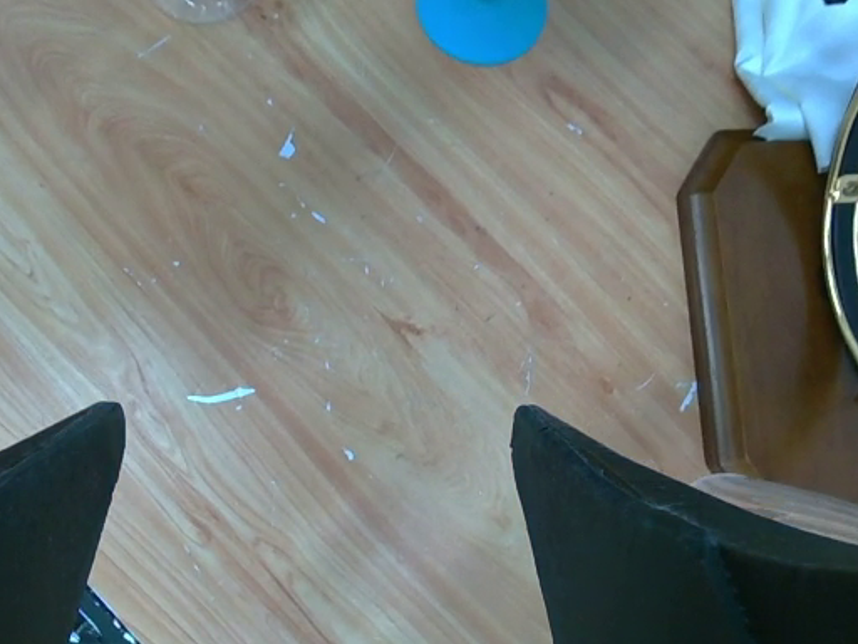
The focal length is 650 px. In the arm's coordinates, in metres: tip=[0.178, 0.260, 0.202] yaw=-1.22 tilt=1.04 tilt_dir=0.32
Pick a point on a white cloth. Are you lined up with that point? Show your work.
White cloth: at (805, 49)
Spot straight below the gripper: (311, 438)
Error right in the picture ~ 0.270 m
Error up in the picture ~ 0.211 m
Picture right, in the arm's axes = (cos(yaw), sin(yaw)) = (cos(-1.22), sin(-1.22)) = (0.344, -0.939)
Picture up, in the arm's axes = (-sin(yaw), cos(yaw)) = (0.939, 0.344)
Move = error right * picture right + error up * picture up = 0.270 * (0.344, -0.939) + 0.211 * (0.939, 0.344) = (0.291, -0.181) m
New position = tip + move = (0.178, 0.260) + (0.291, -0.181) = (0.469, 0.079) m
Distance to move = sqrt(0.291**2 + (-0.181)**2) = 0.343 m
Lined up (within 0.02 m)? 0.343 >= 0.02, so no
